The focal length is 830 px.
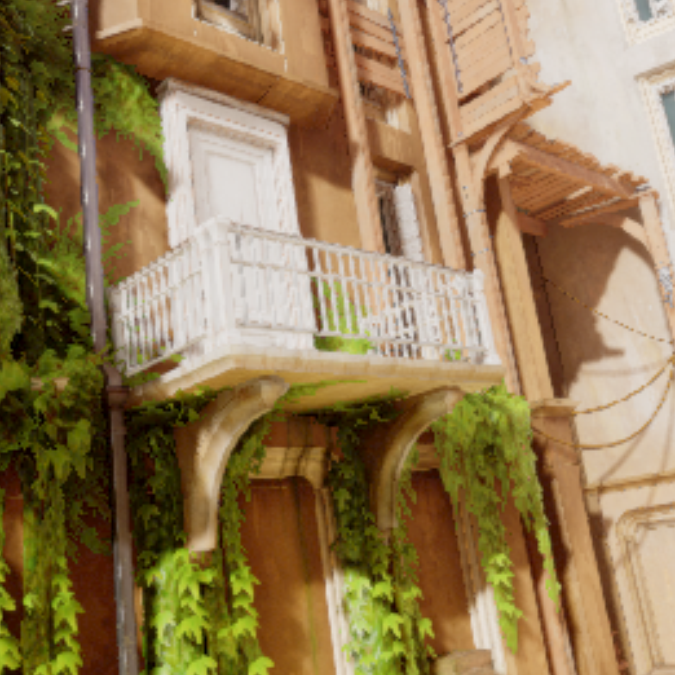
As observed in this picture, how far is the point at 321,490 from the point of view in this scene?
9.07 m

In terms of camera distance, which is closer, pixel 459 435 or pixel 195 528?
pixel 195 528

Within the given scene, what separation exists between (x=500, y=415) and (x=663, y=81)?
8.74 m

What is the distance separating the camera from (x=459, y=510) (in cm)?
1060

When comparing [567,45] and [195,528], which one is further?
[567,45]

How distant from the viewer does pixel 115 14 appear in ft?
29.0

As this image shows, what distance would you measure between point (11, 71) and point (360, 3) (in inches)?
263

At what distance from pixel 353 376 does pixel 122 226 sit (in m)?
2.98

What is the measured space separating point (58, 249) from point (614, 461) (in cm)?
1086

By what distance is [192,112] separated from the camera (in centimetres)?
927

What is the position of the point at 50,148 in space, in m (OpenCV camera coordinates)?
(-2.80, -1.86, 8.20)

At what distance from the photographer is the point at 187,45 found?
898cm

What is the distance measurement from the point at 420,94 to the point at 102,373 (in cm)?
720

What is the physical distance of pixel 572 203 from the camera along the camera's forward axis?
51.1 ft

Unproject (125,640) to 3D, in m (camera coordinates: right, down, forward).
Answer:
(-1.72, 2.45, 6.87)

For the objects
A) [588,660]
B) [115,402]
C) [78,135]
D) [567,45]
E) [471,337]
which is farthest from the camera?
[567,45]

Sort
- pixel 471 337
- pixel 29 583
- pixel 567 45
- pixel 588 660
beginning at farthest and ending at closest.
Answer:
pixel 567 45 > pixel 588 660 > pixel 471 337 > pixel 29 583

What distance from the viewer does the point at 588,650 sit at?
11.2 meters

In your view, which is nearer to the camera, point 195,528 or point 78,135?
point 195,528

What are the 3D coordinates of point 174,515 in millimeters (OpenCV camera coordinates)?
(-1451, 1591, 7526)

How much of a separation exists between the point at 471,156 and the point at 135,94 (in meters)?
5.64

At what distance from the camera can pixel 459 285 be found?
348 inches

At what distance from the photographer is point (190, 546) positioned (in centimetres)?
745
